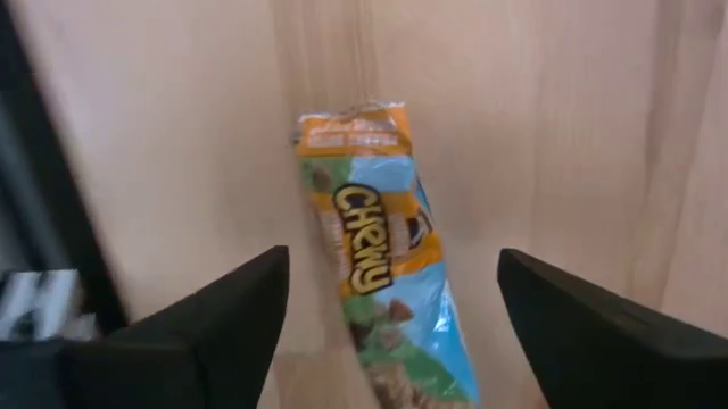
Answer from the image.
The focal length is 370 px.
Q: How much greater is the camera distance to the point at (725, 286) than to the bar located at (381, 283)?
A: 20 mm
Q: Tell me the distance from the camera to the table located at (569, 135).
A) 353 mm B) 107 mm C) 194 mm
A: B
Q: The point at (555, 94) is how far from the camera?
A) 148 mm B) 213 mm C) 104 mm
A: C
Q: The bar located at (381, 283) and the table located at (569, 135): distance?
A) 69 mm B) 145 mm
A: A
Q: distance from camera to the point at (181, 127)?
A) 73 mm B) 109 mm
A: B
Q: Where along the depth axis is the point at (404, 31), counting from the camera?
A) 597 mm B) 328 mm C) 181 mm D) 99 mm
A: D
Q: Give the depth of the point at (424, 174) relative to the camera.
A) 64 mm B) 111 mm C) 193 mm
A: B
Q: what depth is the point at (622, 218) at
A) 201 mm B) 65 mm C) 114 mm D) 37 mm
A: C
